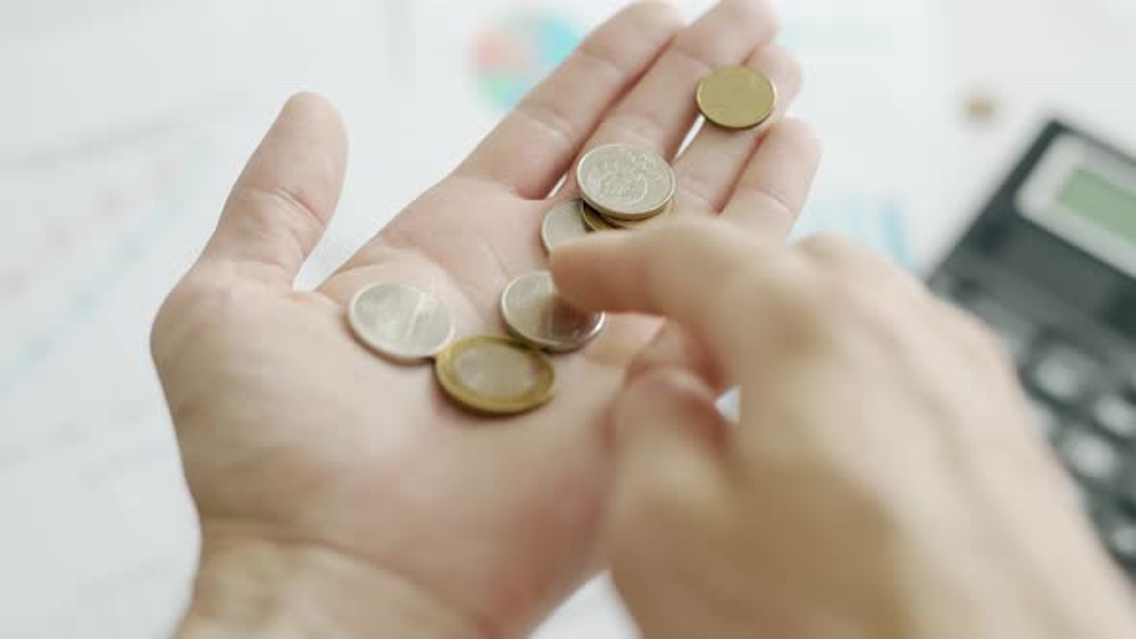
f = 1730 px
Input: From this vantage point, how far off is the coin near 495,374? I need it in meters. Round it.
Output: approximately 0.38 metres
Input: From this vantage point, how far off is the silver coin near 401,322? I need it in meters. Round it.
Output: approximately 0.38 metres
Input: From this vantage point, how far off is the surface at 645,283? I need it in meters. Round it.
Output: approximately 0.33 metres
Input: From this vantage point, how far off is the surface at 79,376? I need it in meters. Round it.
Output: approximately 0.49 metres
